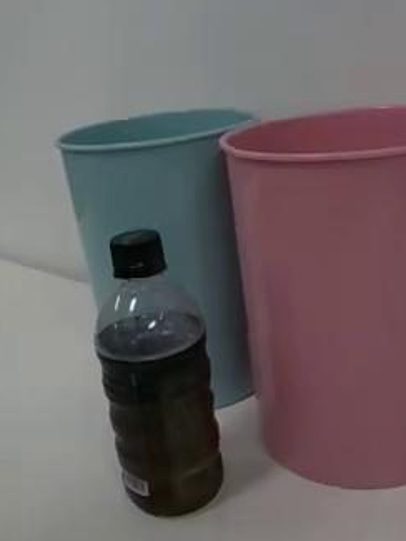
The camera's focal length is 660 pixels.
From the camera, how far is the PET bottle near (158, 383)?
A) 77.1 centimetres
B) 38.2 centimetres
B)
ok so the point at (54, 119) and the point at (193, 207), which one is further away from the camera in this shot
A) the point at (54, 119)
B) the point at (193, 207)
A)
Please compute the straight-line distance between the point at (178, 441) and the point at (54, 119).
A) 103.0 centimetres
B) 12.7 centimetres
C) 25.6 centimetres
D) 51.3 centimetres
D)
